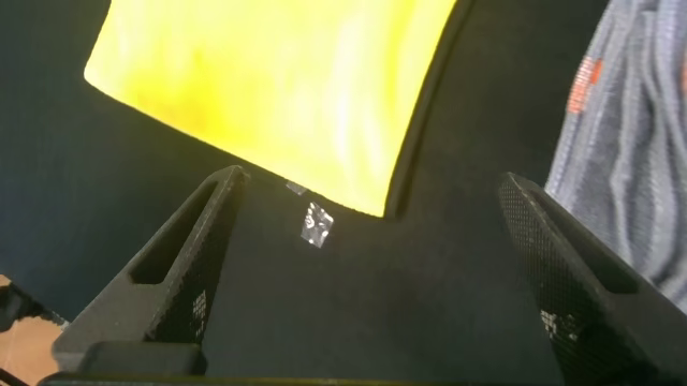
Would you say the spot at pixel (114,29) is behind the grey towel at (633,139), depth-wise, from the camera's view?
Yes
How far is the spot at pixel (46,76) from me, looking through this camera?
325 millimetres
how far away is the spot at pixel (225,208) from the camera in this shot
106 millimetres
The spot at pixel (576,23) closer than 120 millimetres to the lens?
No
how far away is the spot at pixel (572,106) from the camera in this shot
198 millimetres
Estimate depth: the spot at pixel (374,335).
235 millimetres
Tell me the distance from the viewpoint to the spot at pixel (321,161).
243 millimetres
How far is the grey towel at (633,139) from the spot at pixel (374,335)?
190 millimetres
